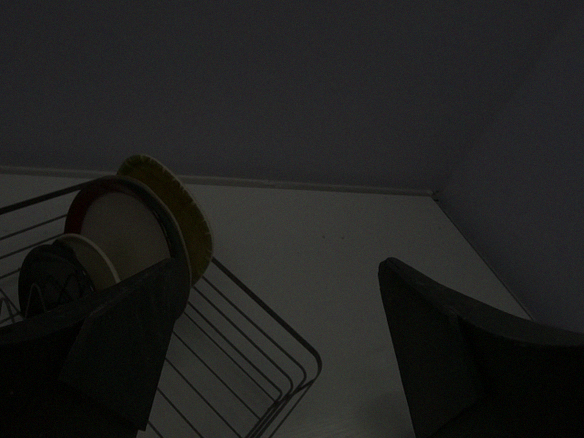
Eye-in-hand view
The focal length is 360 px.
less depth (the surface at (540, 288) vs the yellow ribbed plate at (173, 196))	the yellow ribbed plate at (173, 196)
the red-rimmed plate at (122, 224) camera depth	420 mm
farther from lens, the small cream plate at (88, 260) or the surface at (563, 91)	the surface at (563, 91)
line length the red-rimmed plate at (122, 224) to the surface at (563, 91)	910 mm
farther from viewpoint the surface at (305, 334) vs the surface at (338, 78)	the surface at (338, 78)
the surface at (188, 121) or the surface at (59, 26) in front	the surface at (59, 26)
